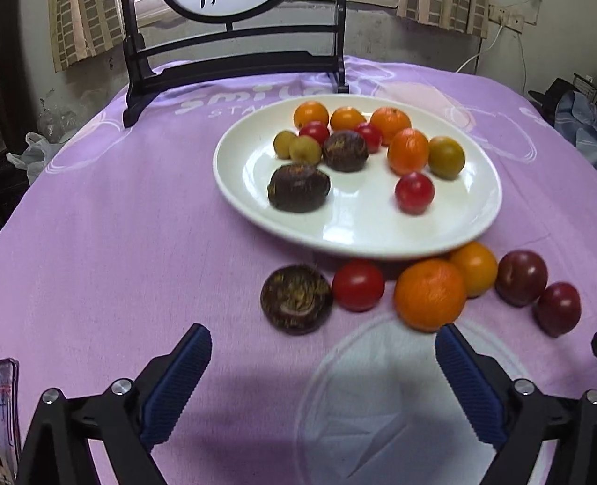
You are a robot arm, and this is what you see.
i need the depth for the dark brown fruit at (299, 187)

Depth: 8.1 in.

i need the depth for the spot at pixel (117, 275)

Depth: 7.6 in.

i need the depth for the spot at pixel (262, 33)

Depth: 14.0 in.

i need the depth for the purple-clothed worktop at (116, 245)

Depth: 8.3 in.

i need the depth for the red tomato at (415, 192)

Depth: 7.9 in.

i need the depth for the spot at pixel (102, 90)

Depth: 35.1 in.

